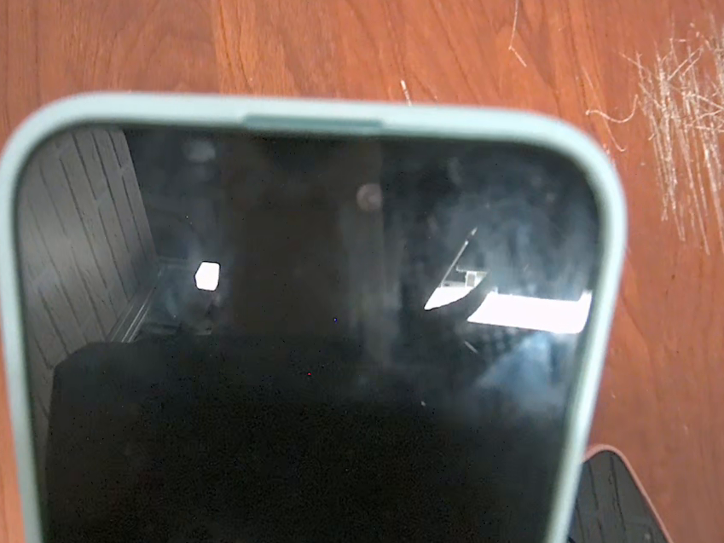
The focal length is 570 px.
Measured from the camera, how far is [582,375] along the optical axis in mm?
77

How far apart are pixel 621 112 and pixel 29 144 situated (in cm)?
33.3

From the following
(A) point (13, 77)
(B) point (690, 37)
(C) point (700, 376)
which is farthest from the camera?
(B) point (690, 37)

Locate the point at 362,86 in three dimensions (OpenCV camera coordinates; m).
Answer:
(-0.002, -0.083, 0.282)

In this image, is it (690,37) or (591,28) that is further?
(690,37)

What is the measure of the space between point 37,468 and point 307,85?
0.23 metres

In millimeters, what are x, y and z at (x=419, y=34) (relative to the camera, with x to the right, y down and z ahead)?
(27, -112, 302)

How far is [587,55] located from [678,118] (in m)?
0.06

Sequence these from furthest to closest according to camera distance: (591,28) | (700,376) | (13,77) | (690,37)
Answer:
(690,37)
(591,28)
(700,376)
(13,77)

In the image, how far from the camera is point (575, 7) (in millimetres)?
343

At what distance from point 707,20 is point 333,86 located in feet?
0.81

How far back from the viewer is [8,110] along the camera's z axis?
0.22 metres

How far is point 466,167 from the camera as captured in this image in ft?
0.23

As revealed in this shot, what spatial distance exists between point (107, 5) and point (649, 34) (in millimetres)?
298

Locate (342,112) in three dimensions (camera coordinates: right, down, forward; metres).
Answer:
(-0.003, -0.017, 0.067)

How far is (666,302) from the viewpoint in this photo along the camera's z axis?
0.32 meters

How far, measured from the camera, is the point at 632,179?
0.33m

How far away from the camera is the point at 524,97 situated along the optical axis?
31.6cm

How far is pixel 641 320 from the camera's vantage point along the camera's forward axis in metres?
0.31

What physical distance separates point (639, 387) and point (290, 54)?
22.8 cm

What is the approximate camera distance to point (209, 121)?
65mm
